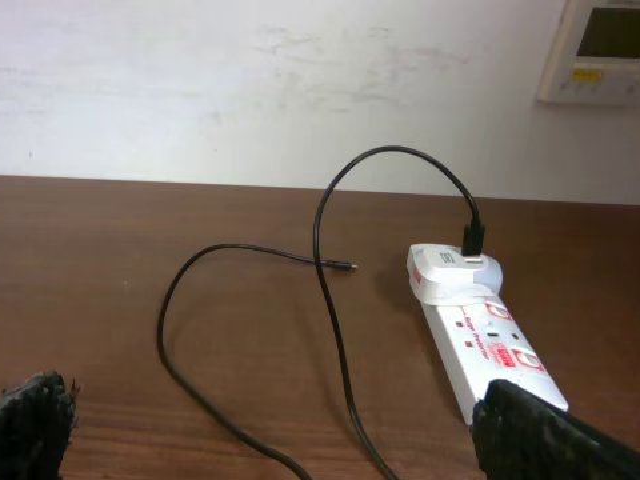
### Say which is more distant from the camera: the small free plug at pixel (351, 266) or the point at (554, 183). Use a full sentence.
When the small free plug at pixel (351, 266) and the point at (554, 183) are compared by camera distance, the farther is the point at (554, 183).

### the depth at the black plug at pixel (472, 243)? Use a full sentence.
The black plug at pixel (472, 243) lies at roughly 0.382 m from the camera.

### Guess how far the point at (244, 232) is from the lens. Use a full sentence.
As far as I can tell, the point at (244, 232) is 0.498 m from the camera.

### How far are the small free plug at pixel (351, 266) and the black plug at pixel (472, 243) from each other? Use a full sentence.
In the real scene, the small free plug at pixel (351, 266) and the black plug at pixel (472, 243) are separated by 0.124 m, point to point.

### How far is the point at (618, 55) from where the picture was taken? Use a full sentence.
The camera is separated from the point at (618, 55) by 0.566 m.

